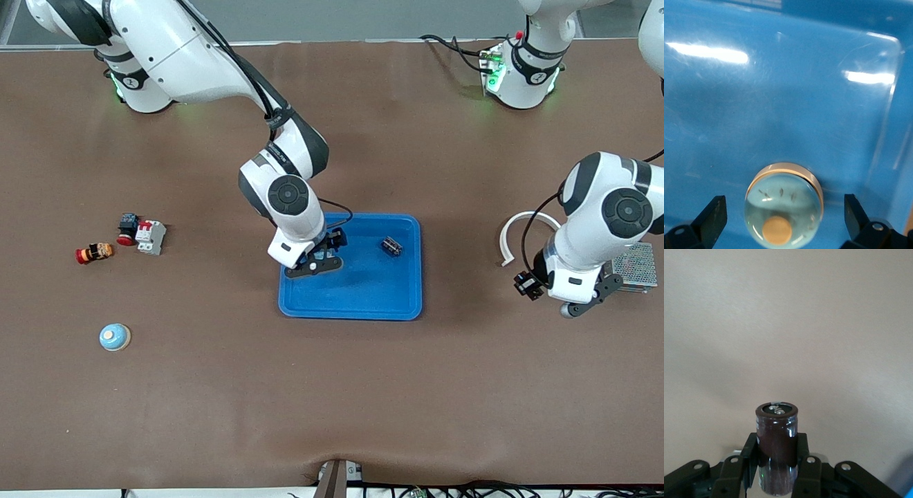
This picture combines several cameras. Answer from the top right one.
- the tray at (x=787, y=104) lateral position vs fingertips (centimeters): 0.2 right
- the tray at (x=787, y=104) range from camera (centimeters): 15.9
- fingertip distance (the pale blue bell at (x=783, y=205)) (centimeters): 2.6
